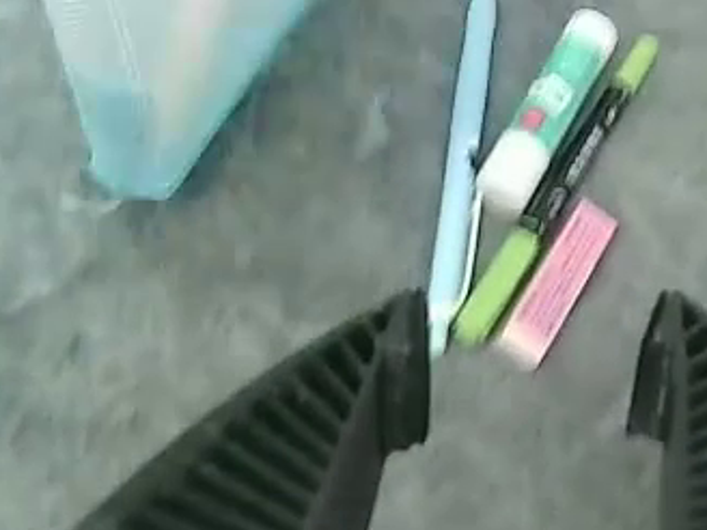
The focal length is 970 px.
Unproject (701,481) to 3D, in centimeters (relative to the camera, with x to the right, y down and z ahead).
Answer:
(3.4, 2.1, 9.5)

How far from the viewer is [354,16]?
356 millimetres

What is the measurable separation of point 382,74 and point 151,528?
273 millimetres

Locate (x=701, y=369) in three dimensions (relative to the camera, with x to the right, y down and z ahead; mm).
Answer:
(42, 13, 115)

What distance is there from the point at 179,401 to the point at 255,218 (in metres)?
0.062

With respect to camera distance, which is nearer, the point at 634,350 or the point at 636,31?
the point at 634,350

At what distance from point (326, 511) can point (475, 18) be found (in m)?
0.287

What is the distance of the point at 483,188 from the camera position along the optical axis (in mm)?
332

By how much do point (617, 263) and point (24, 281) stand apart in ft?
0.627

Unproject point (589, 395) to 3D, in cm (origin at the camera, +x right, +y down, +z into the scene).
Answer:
(7.7, 4.3, 31.9)

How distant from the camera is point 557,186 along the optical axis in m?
0.331

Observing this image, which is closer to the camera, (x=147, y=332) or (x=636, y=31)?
(x=147, y=332)

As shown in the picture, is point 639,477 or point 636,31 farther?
point 636,31

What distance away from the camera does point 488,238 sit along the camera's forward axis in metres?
0.334

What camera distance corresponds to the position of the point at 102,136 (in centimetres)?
27.4

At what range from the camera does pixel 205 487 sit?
9.9 centimetres

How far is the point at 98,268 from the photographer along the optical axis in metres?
0.318

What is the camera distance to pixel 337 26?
13.94 inches

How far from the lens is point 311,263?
325mm

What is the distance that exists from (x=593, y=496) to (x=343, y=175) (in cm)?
13.3

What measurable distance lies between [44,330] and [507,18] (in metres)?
0.194
